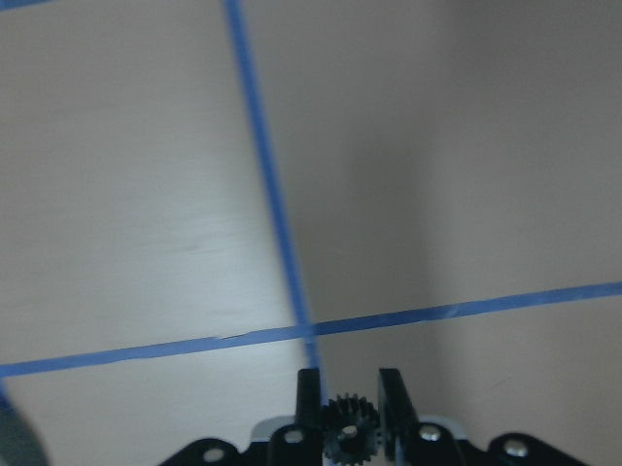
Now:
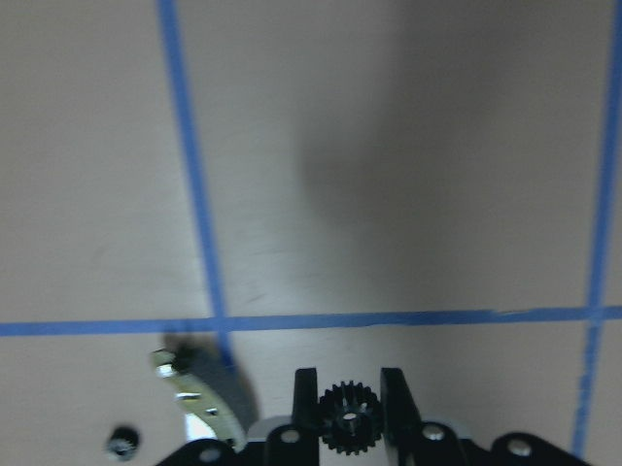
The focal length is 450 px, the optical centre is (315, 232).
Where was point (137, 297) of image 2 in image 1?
out of view
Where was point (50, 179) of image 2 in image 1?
out of view
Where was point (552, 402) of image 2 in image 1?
hidden
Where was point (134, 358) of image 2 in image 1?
out of view
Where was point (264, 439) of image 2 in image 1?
on the gripper
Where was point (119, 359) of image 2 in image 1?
out of view
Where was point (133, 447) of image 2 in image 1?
out of view
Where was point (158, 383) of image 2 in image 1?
out of view
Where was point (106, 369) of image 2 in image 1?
out of view
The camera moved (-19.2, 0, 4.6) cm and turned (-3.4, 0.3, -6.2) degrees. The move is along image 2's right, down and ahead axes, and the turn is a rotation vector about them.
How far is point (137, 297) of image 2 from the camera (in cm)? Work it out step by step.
Same point in image 1: out of view, so can't triangulate
Estimated depth ~ 28.5 cm
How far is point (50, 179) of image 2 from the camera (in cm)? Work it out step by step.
Same point in image 1: out of view, so can't triangulate
Estimated depth ~ 26.3 cm
